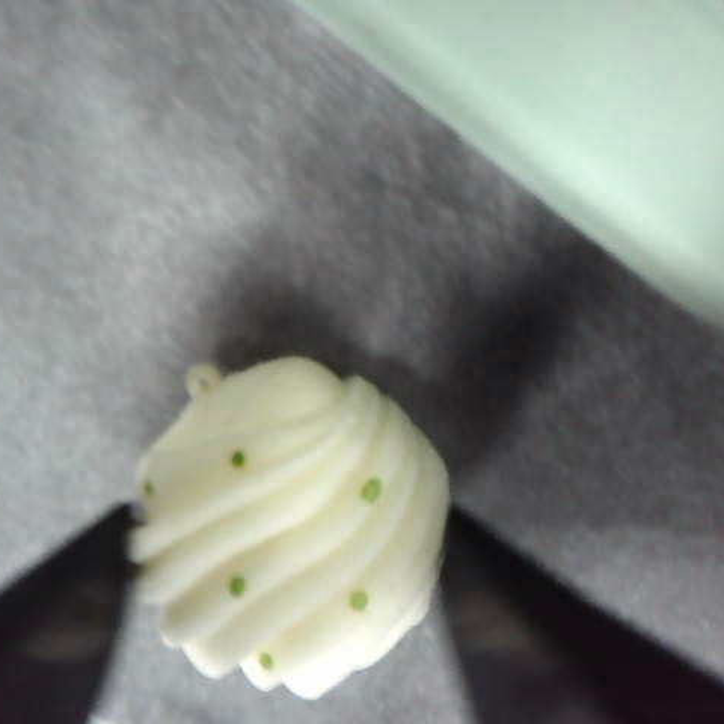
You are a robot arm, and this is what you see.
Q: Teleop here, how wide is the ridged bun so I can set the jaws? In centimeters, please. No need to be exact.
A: 5 cm.
